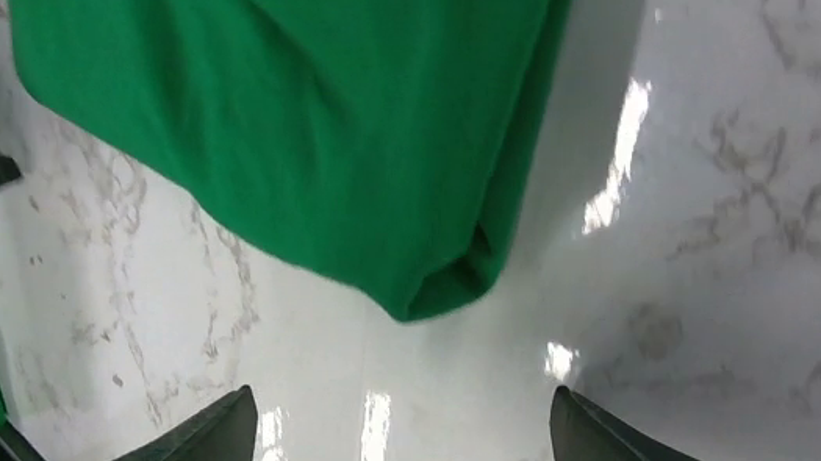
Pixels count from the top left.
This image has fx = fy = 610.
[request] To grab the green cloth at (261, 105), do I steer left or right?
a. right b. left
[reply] b. left
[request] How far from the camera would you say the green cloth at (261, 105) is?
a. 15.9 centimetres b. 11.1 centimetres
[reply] a. 15.9 centimetres
